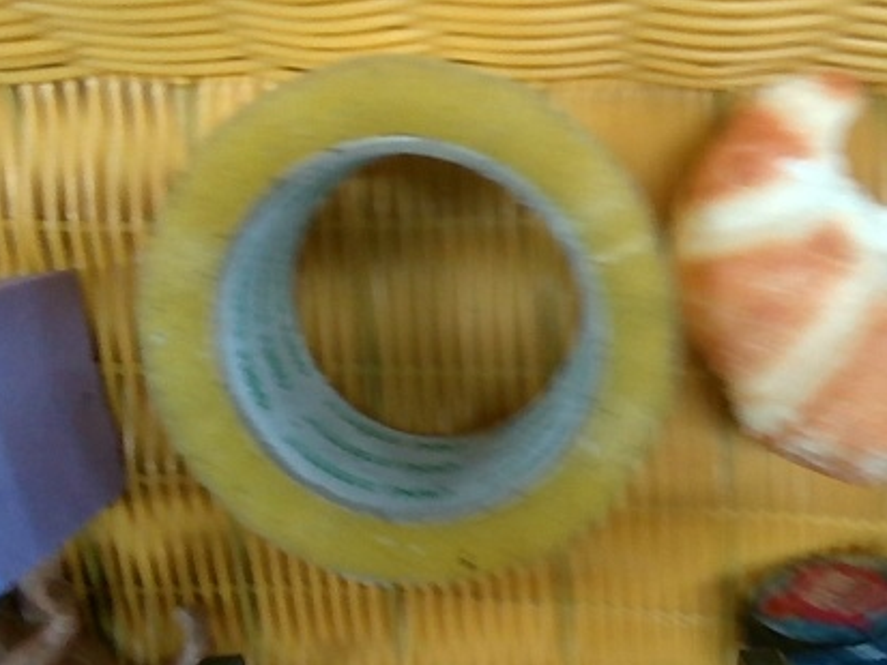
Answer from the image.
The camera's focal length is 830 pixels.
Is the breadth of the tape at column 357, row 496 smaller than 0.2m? yes
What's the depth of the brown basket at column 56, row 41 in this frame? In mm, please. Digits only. 194
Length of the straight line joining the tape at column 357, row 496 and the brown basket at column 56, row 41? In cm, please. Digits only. 12.9
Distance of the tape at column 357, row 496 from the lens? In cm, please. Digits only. 18.8
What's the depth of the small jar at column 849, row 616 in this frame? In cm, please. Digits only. 20.6
